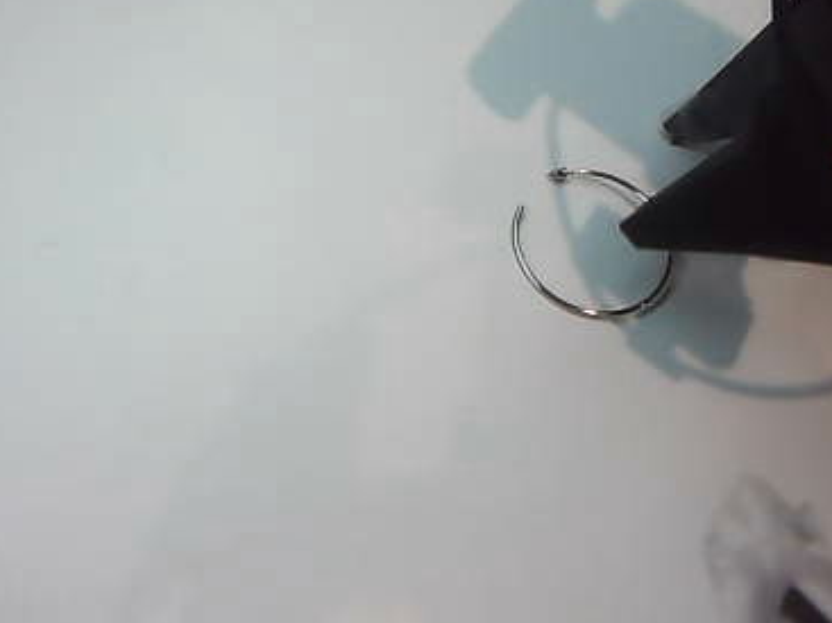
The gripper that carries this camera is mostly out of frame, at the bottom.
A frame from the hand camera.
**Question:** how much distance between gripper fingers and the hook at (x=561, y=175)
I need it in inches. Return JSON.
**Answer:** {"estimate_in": 10.4}

